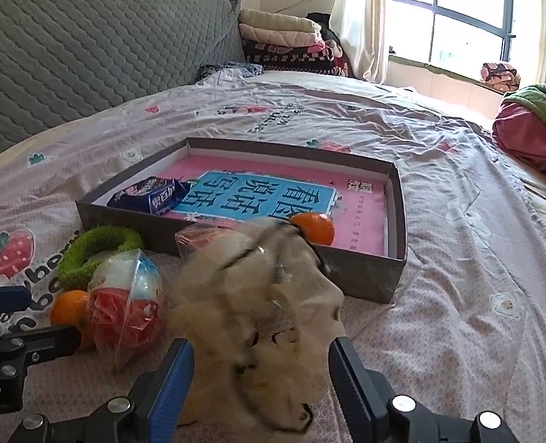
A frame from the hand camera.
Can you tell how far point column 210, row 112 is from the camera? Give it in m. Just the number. 0.653
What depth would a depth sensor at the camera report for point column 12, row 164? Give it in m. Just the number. 0.448
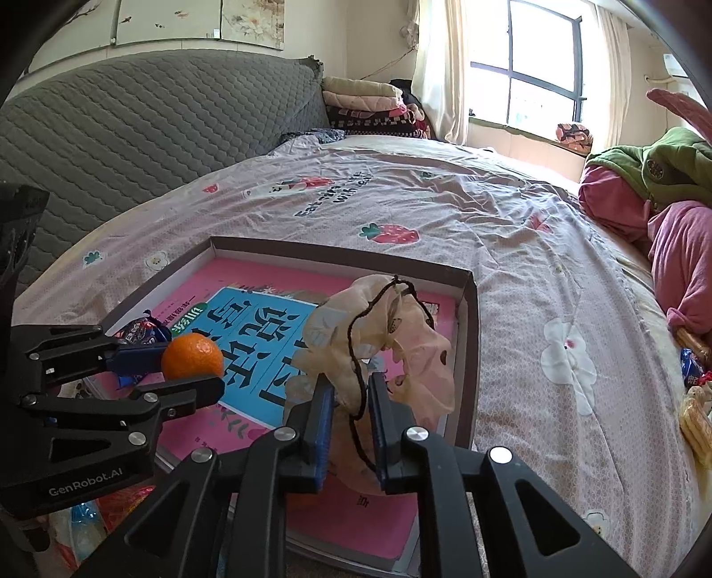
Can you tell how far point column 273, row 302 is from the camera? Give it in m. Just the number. 0.237
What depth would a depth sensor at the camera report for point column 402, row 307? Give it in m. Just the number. 0.126
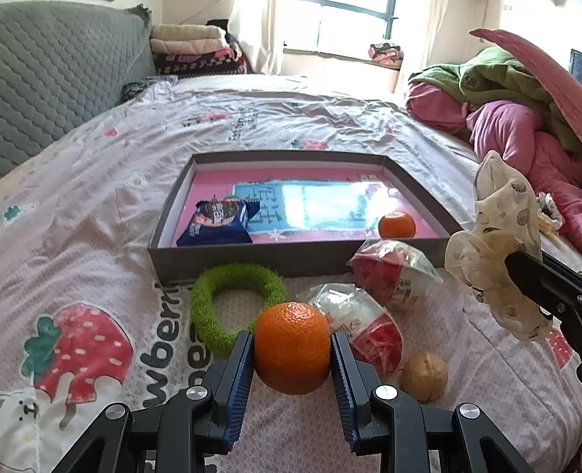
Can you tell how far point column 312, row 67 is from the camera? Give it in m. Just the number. 2.502
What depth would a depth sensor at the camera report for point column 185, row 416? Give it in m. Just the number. 0.061
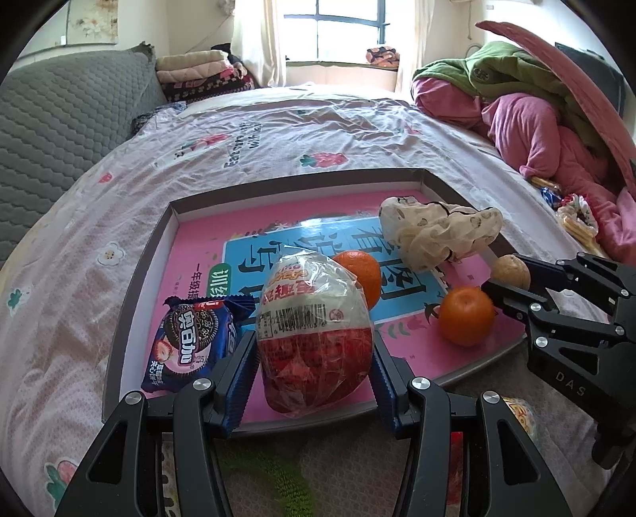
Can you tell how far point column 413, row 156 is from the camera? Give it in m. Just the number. 0.366
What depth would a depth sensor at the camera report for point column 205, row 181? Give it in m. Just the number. 0.308
